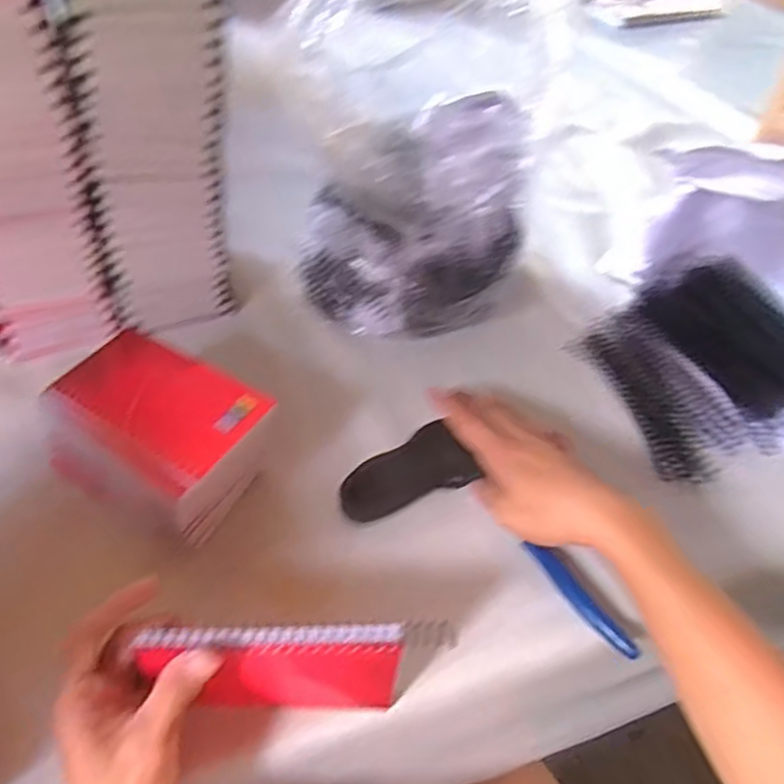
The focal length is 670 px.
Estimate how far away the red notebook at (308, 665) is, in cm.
34.4
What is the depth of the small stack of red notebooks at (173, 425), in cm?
45.6
